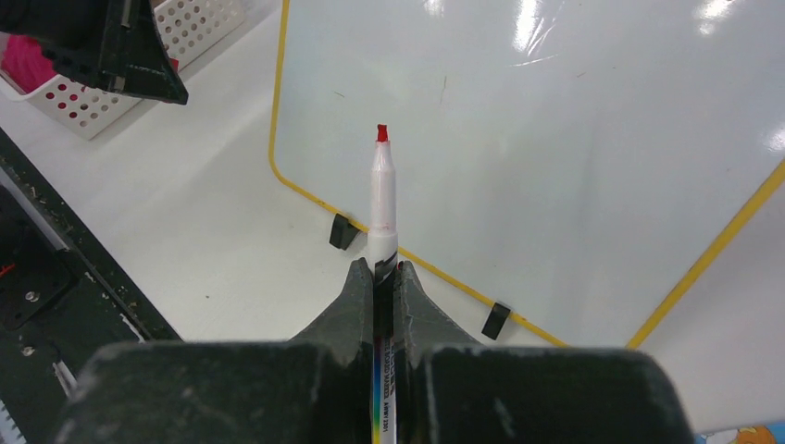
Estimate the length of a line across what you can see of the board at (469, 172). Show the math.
True size ~ 36.4 cm
Opposite edges: (276, 172), (771, 172)
Apparent size = 771 - 276 = 495 px
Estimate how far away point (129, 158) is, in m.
0.47
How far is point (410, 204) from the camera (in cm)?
32.7
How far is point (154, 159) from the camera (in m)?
0.47
